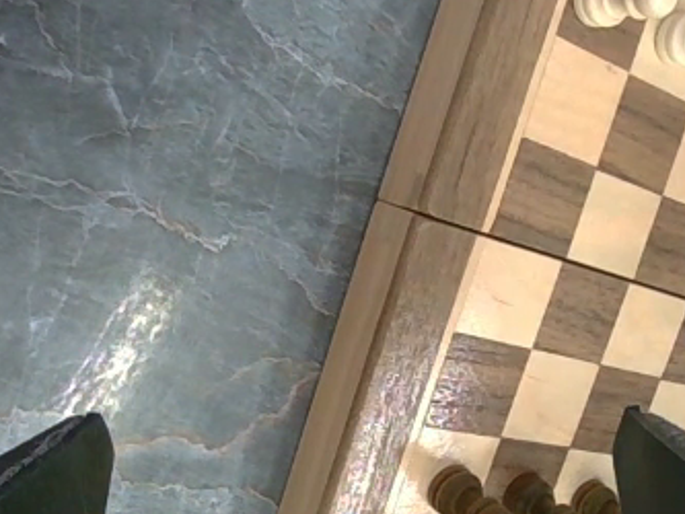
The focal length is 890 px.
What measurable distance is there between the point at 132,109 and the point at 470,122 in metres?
0.090

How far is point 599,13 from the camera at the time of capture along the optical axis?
250mm

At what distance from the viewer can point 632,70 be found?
0.869 feet

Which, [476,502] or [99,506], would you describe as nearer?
[99,506]

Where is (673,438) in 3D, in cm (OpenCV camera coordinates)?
(4.7, 2.6, 12.2)

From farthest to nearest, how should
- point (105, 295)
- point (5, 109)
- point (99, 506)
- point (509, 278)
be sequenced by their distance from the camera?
point (509, 278), point (105, 295), point (5, 109), point (99, 506)

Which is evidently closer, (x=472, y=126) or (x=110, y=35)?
(x=110, y=35)

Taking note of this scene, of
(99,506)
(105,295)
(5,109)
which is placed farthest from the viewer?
(105,295)

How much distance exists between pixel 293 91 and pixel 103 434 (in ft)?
0.422

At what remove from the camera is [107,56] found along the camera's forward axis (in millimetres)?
223

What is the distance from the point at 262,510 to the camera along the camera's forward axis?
27.1 centimetres

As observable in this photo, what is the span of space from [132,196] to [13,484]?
133 millimetres

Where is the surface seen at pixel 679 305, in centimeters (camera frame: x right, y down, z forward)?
(11.4, 1.7, 29.7)

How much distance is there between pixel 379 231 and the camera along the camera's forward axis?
10.13 inches

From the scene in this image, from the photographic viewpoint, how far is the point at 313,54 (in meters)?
0.247

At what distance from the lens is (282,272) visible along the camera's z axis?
0.257 metres

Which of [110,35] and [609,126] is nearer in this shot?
[110,35]

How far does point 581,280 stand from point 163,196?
0.129 m

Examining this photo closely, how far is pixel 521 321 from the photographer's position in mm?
267

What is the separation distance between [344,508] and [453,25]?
141 mm

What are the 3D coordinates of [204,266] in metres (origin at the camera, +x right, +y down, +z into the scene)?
(-0.038, 0.003, 0.246)

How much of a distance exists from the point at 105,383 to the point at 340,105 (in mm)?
100

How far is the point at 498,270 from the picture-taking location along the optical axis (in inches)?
10.17
